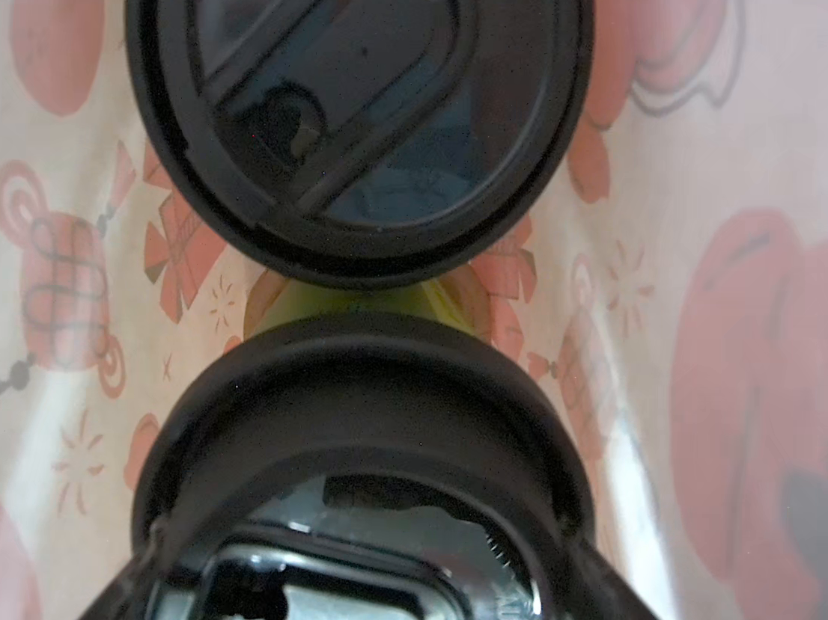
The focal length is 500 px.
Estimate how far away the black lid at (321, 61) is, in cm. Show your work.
Physical span ≈ 7.6 cm
Edges: (129, 61), (588, 61)
Span in the image = 588 - 129 = 459 px
Distance = focal length * physical span / span in the image = 500 * 7.6 / 459 = 8.3 cm
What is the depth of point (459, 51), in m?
0.08
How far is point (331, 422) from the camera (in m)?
0.07
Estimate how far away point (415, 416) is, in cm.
7.7
